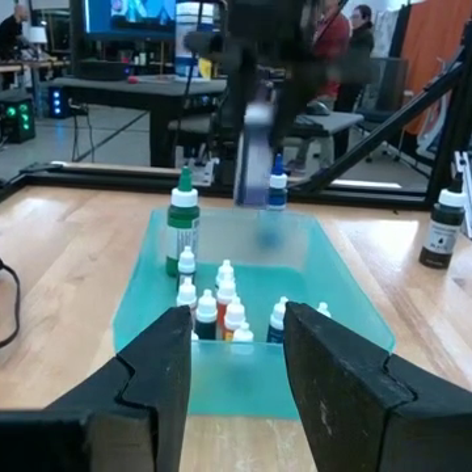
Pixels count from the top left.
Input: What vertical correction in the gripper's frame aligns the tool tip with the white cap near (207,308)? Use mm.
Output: 120 down
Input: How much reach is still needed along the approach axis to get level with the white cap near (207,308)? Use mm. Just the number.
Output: 219
